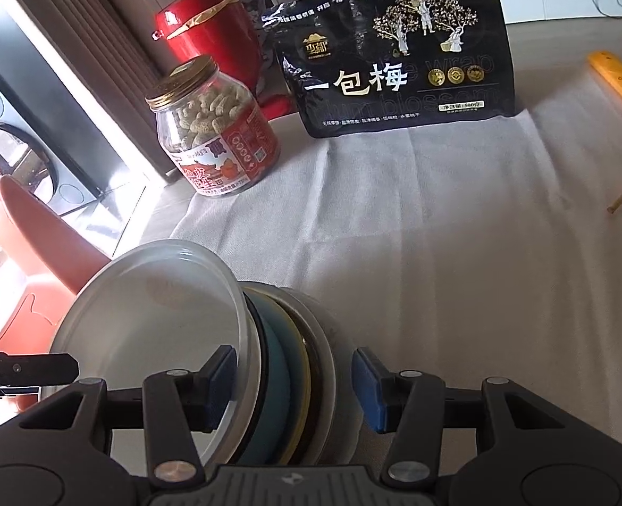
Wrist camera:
- Taking the point at x=440, y=410 as the closer one, how much farther is the point at x=320, y=160? Tell me briefly.
- 0.357 metres farther.
- Taking the point at x=555, y=161 as the closer one, how much farther is the point at x=245, y=177? Tell me briefly.
- 0.133 metres farther.
- Taking the point at x=359, y=334 as the closer one, how much farther is the point at x=535, y=11? Tell me briefly.
- 0.865 metres farther.
- How far off is the point at x=535, y=11 from the point at x=359, y=334? Tell me briefly.
- ~1.573 metres
- Tell me the distance from the viewpoint to the point at x=377, y=296. Tell me briefly.
- Somewhere near 0.302 metres.
- How far is the point at x=245, y=177 located from the point at x=320, y=160? Tell me briefly.
- The distance is about 0.088 metres.
